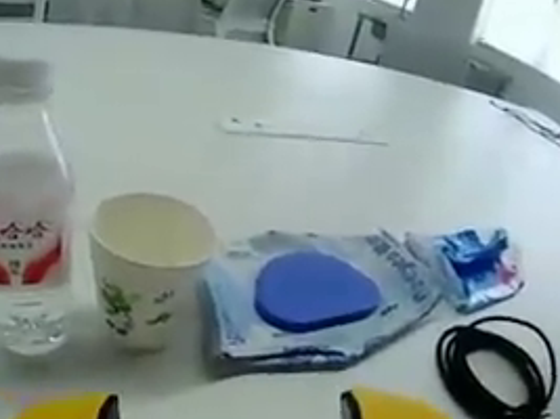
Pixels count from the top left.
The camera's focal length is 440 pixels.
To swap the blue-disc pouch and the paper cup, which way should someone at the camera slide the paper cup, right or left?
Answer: right
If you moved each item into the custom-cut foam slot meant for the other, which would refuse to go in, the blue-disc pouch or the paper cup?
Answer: the blue-disc pouch
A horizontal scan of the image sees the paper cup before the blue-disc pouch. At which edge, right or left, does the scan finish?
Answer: right
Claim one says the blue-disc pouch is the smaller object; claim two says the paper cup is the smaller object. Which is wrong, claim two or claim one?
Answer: claim one
